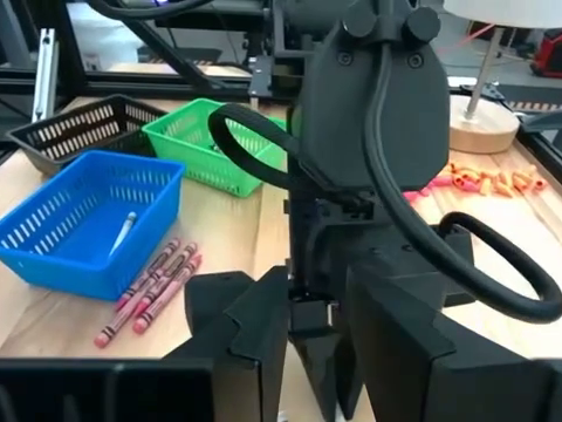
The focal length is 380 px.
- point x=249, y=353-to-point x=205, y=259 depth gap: 0.302 m.
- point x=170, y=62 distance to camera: 0.623 m.
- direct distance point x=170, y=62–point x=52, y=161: 0.302 m.
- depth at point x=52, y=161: 0.395 m.
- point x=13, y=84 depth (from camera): 0.650 m.
